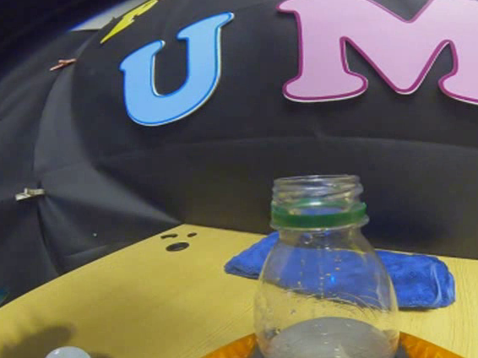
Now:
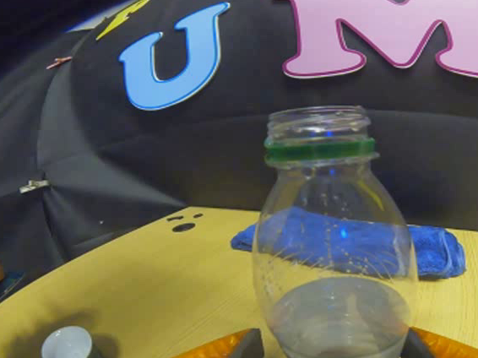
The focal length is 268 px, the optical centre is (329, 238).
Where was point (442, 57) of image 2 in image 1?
[446, 83]
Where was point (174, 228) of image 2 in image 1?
[168, 247]
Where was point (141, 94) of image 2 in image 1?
[139, 108]
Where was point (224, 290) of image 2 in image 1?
[218, 316]
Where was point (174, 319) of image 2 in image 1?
[170, 343]
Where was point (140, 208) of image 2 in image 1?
[135, 222]
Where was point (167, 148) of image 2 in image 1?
[164, 164]
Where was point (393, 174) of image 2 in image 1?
[388, 201]
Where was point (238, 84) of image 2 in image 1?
[237, 105]
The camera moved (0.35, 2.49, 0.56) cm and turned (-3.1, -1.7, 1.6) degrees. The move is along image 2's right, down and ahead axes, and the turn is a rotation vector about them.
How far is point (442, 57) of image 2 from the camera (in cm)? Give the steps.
Same point in image 1: (446, 83)
Lens distortion: too large to triangulate
Estimated depth ≈ 26.9 cm
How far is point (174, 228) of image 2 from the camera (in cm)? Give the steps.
Same point in image 1: (168, 247)
Lens distortion: too large to triangulate
Estimated depth ≈ 50.7 cm
